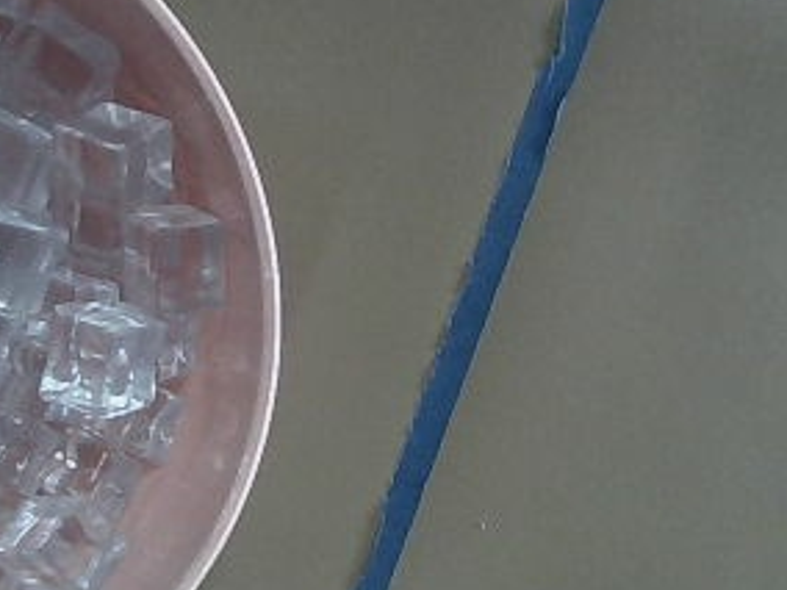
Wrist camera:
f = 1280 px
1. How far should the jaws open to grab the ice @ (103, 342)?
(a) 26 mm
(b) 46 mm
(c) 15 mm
(a) 26 mm
